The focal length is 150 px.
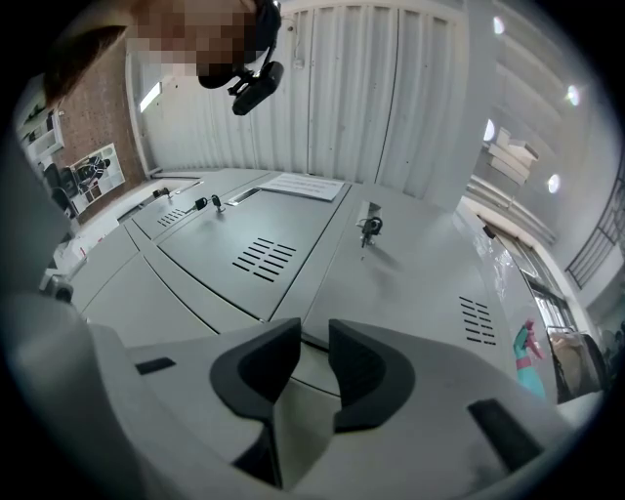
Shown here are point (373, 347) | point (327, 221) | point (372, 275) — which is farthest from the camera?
point (327, 221)

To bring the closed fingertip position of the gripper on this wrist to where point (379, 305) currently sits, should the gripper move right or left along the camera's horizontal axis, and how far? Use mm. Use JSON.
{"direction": "right", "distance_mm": 74}

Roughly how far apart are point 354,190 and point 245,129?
1.95m

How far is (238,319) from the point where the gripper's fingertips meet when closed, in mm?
72

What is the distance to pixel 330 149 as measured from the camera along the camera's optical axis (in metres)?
1.33

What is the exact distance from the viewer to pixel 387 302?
0.452 feet

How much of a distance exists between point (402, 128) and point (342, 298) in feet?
5.06

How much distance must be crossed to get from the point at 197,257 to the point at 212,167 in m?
2.73

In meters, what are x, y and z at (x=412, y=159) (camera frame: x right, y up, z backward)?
(0.905, 0.791, -1.075)

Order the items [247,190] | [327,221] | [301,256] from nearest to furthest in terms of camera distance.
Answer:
[301,256] < [327,221] < [247,190]

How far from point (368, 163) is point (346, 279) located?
58.45 inches

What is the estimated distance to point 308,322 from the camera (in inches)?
4.96

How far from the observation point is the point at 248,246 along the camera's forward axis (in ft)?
0.68

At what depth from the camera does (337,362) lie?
0.09 metres

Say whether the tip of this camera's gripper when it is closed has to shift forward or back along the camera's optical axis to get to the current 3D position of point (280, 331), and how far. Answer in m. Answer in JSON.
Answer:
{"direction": "back", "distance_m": 0.024}

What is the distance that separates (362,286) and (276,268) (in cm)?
10.4

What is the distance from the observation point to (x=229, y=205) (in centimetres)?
30.2

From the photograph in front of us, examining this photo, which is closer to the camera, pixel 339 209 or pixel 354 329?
pixel 354 329

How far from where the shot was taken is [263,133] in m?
1.44

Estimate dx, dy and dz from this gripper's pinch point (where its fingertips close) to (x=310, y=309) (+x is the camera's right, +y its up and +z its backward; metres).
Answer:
(0.004, -0.008, -0.030)

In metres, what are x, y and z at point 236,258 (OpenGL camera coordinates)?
(-0.104, -0.016, -0.189)

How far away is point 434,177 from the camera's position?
1.07 m

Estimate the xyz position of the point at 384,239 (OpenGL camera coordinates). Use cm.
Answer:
(11.2, 1.1, -21.8)

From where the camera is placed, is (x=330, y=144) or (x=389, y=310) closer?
(x=389, y=310)

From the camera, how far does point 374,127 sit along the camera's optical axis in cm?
104.9

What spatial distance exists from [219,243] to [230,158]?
7.474 ft
